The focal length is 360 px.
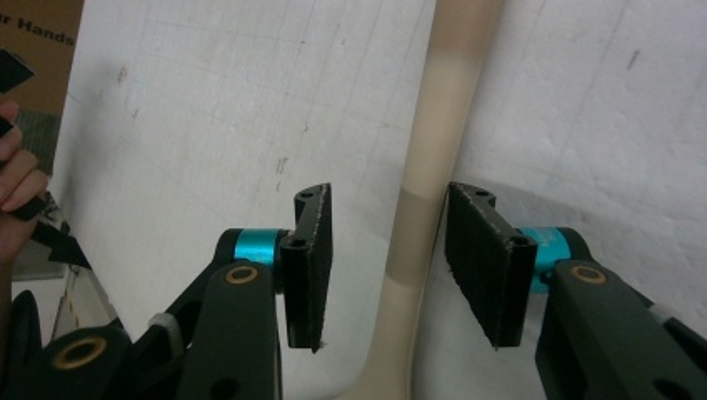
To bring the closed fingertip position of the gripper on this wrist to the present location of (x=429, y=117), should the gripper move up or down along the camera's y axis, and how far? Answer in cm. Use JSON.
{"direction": "up", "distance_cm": 2.9}

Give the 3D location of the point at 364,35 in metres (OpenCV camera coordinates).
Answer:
(0.004, -0.063, 0.139)

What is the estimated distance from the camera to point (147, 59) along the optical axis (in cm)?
27.6

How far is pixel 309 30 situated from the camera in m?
0.159

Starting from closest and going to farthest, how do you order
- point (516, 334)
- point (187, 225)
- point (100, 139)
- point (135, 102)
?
point (516, 334) < point (187, 225) < point (135, 102) < point (100, 139)

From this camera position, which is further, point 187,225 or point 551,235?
point 187,225

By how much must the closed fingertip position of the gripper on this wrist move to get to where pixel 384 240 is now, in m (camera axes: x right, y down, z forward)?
(0.002, 0.006, 0.013)

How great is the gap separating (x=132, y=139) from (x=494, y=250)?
29.6cm

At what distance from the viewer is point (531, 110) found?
9.9 centimetres

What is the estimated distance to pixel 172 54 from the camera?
248 millimetres

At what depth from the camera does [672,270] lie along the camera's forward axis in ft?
0.257

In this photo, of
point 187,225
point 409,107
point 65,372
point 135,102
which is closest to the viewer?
point 65,372

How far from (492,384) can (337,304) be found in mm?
59

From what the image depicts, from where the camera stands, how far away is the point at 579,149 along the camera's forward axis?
0.091 meters

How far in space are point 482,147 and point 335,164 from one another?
5.9 cm

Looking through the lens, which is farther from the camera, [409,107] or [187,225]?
[187,225]

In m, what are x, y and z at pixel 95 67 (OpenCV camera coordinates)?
(-0.259, -0.133, 0.360)

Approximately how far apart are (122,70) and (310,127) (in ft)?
0.828

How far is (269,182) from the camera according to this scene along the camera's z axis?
0.169 meters

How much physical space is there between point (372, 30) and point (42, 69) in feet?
6.359

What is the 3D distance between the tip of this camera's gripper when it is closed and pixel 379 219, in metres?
0.016

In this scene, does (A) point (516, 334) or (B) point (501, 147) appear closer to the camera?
(A) point (516, 334)

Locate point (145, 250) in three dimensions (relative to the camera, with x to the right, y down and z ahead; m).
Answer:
(-0.144, 0.035, 0.249)

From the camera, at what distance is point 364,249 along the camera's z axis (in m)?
0.131

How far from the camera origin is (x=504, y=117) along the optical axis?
0.338 feet

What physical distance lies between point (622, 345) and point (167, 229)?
23.9 cm

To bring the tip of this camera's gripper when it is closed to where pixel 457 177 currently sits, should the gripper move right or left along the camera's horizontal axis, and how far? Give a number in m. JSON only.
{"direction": "right", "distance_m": 0.018}
